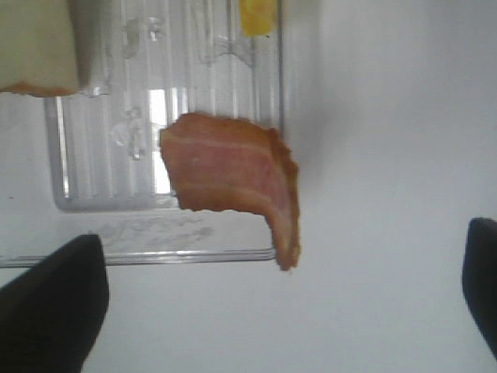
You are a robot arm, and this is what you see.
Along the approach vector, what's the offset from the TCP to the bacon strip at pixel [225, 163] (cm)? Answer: 11.7cm
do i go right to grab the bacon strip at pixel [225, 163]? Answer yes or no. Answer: no
